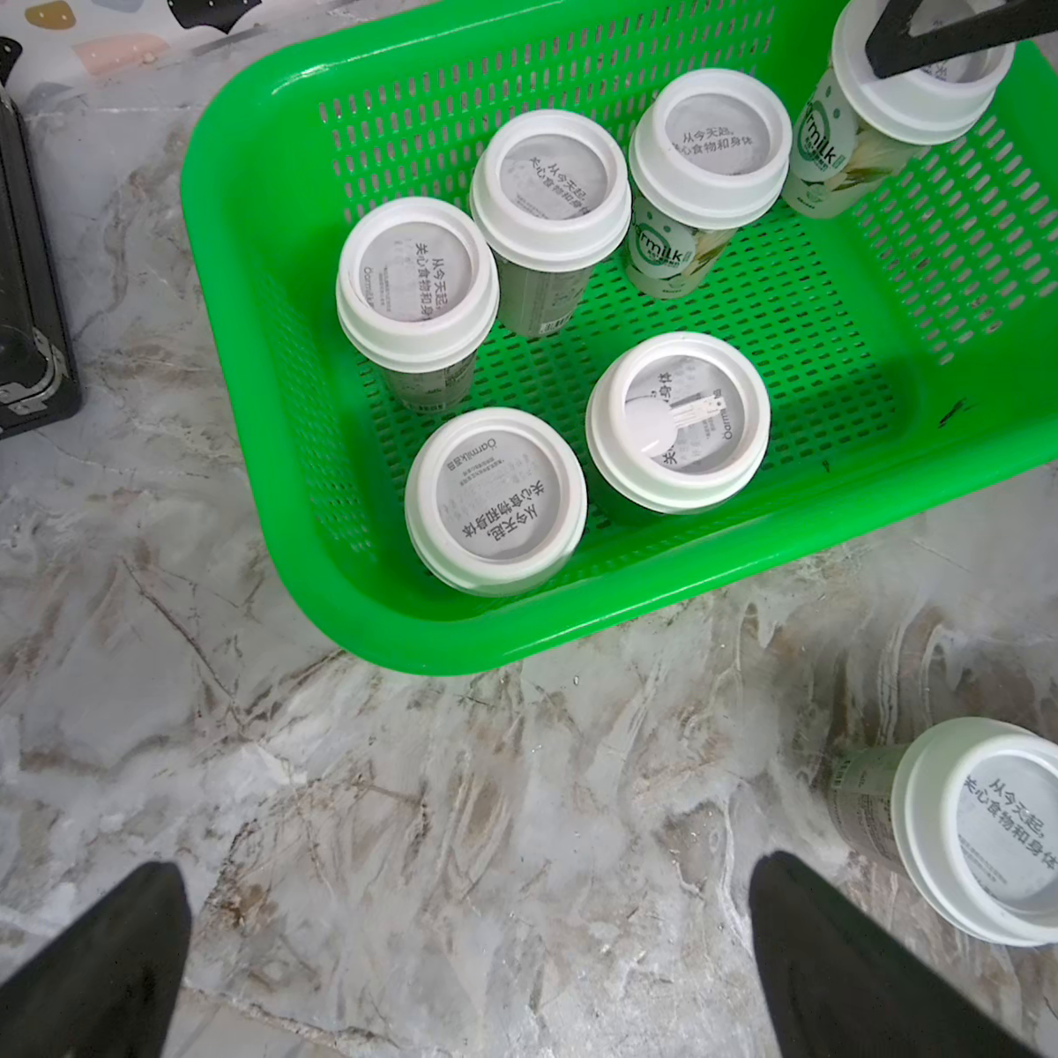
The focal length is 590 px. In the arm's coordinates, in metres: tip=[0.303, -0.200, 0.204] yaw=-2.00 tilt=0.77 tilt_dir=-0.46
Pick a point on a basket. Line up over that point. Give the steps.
Basket: pixel (961, 328)
Where the gripper would land: (456, 789)
Error right in the image ~ 0.251 m
Error up in the image ~ 0.203 m
Image right, in the arm's axes = (cos(yaw), sin(yaw)) = (cos(-2.00), sin(-2.00)) = (-0.416, -0.909)
Image up, in the arm's axes = (-sin(yaw), cos(yaw)) = (0.909, -0.416)
Move = error right * image right + error up * image up = 0.251 * (-0.416, -0.909) + 0.203 * (0.909, -0.416) = (0.080, -0.313) m
New position = tip + move = (0.303, -0.200) + (0.080, -0.313) = (0.383, -0.513) m
Length of the move = sqrt(0.080**2 + (-0.313)**2) = 0.323 m
Lined up to begin with (within 0.02 m)? 0.323 >= 0.02, so no
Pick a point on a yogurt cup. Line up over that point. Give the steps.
Yogurt cup: pixel (420, 277)
Where the gripper would land: (456, 789)
Error right in the image ~ -0.015 m
Error up in the image ~ 0.194 m
Image right, in the arm's axes = (cos(yaw), sin(yaw)) = (cos(-2.00), sin(-2.00)) = (-0.416, -0.909)
Image up, in the arm's axes = (-sin(yaw), cos(yaw)) = (0.909, -0.416)
Move = error right * image right + error up * image up = -0.015 * (-0.416, -0.909) + 0.194 * (0.909, -0.416) = (0.183, -0.067) m
New position = tip + move = (0.303, -0.200) + (0.183, -0.067) = (0.486, -0.267) m
Length of the move = sqrt(0.183**2 + (-0.067)**2) = 0.195 m
Lined up to begin with (within 0.02 m)? 0.195 >= 0.02, so no
